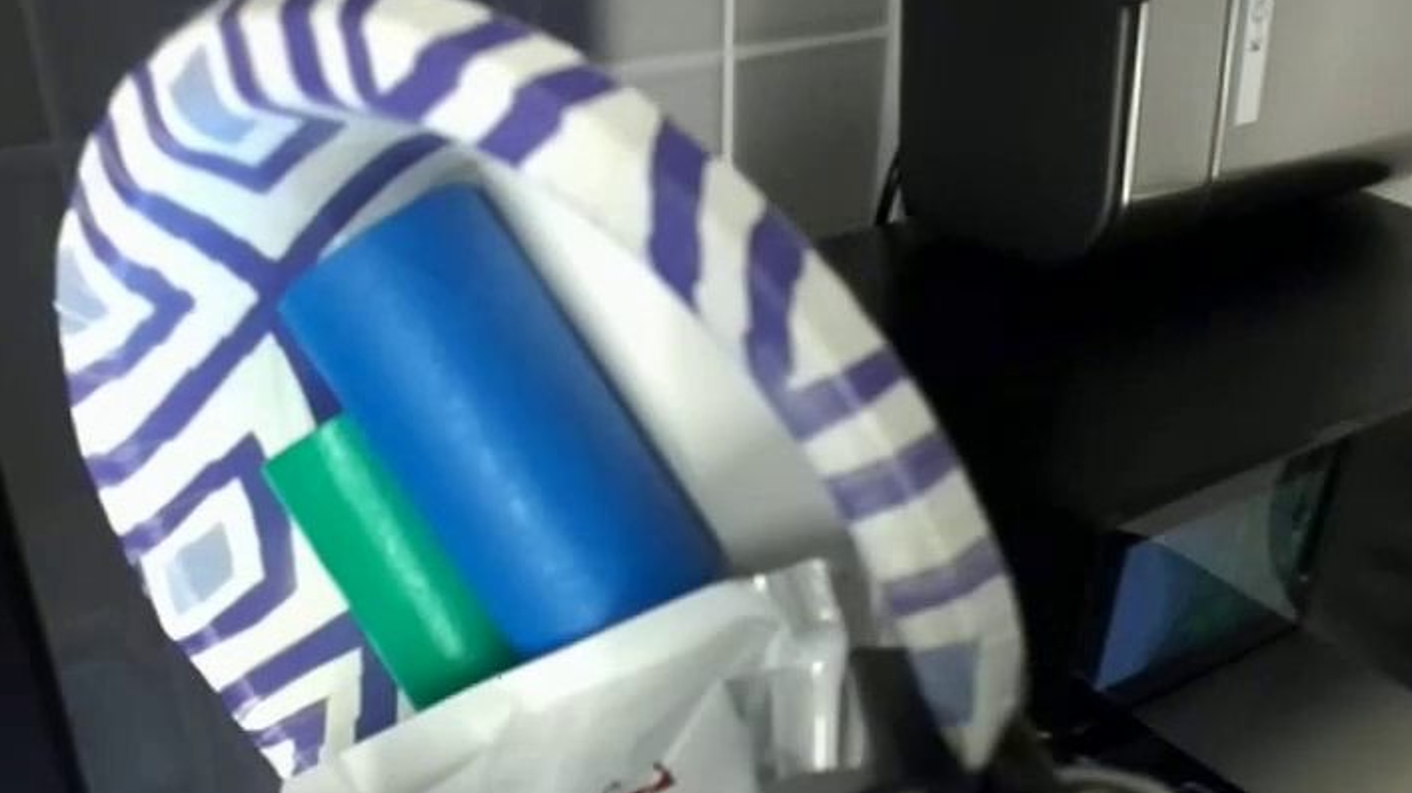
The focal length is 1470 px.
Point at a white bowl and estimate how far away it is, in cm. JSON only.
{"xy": [809, 344], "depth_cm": 13.1}
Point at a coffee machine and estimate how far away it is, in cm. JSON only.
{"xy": [1275, 326], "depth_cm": 53.6}
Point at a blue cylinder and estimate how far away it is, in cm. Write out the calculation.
Position in the image: (496, 414)
Edges: (406, 495), (601, 365)
Span in pixels = √((601 − 406)² + (495 − 365)²) = 234 px
True span ≈ 3.2 cm
Depth = focal length × true span ÷ span in pixels = 1470 × 3.2 ÷ 234 = 20.1 cm
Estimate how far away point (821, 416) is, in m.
0.13
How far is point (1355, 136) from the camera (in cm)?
58.1
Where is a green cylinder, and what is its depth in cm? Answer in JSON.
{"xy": [384, 566], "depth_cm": 21.4}
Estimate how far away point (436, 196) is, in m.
0.19
